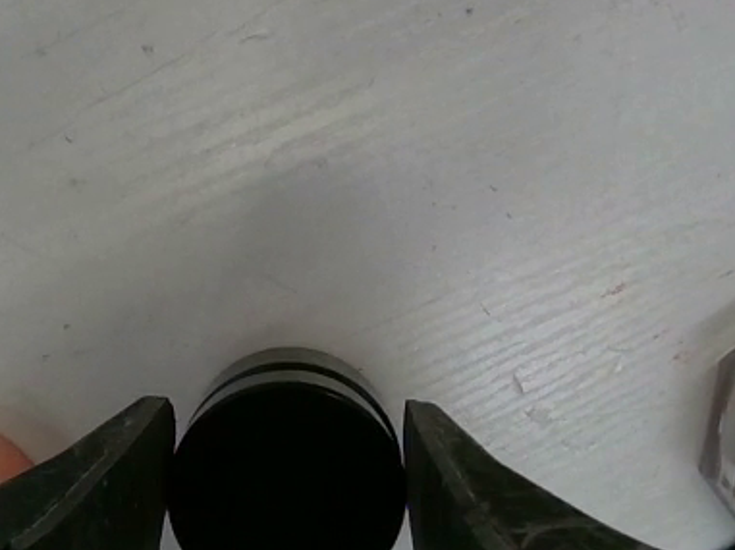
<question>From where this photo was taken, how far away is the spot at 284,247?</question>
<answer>about 16.6 cm</answer>
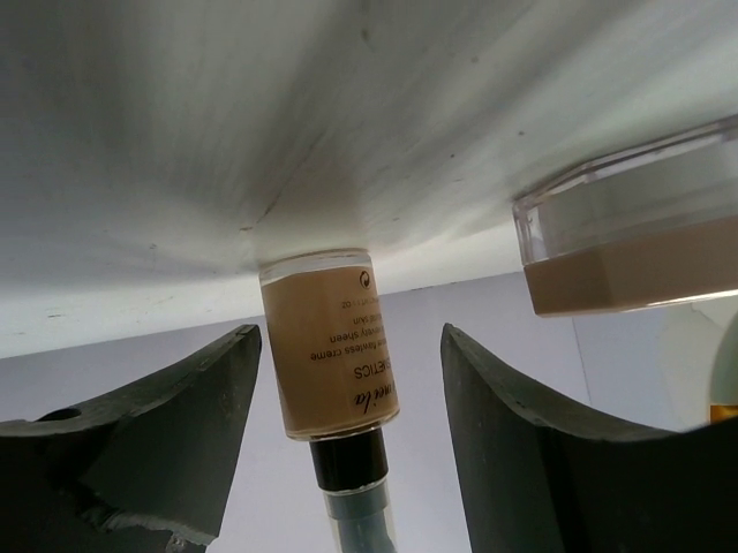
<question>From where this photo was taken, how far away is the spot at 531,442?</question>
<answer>about 6.8 cm</answer>
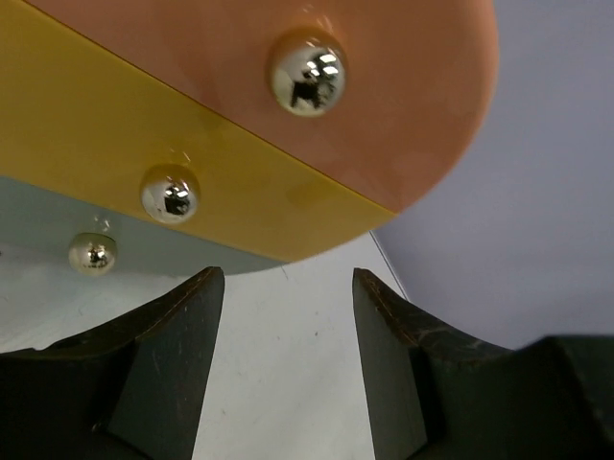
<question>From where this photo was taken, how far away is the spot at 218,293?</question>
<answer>about 14.4 cm</answer>
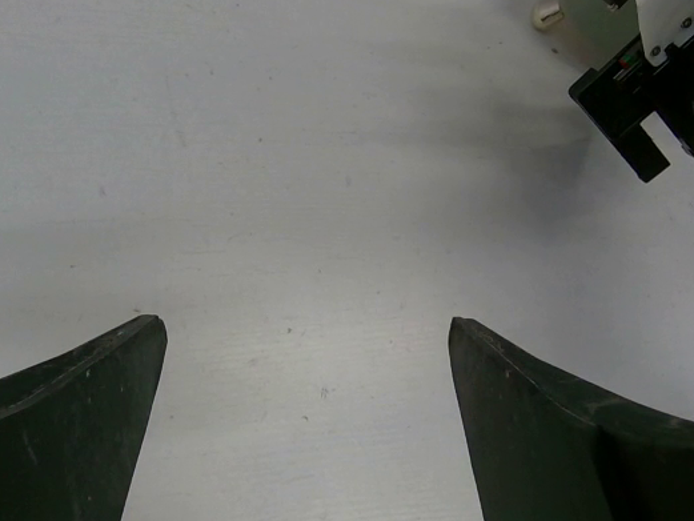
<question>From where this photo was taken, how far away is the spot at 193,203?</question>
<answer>about 34.4 cm</answer>
